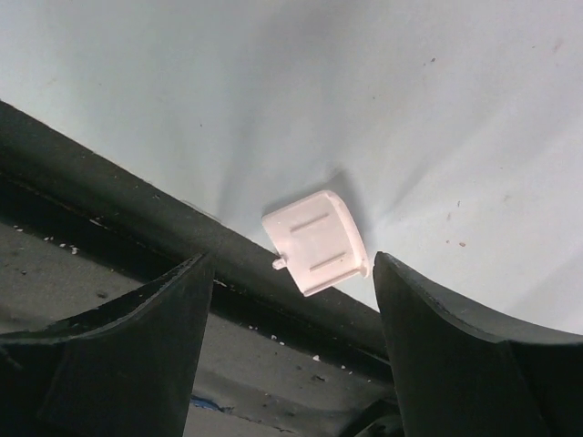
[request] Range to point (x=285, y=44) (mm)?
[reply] 119 millimeters.
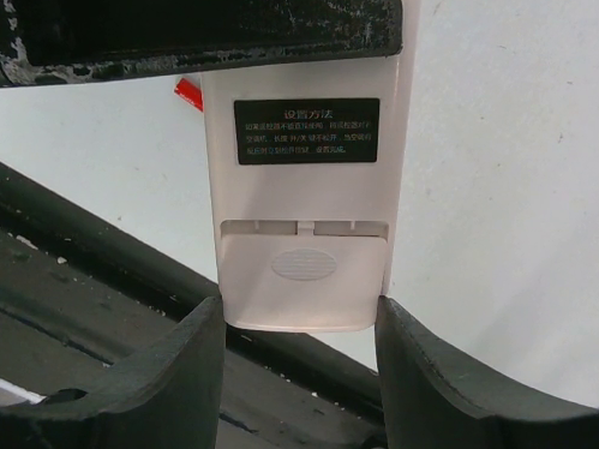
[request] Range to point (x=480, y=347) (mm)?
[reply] 356 millimeters.
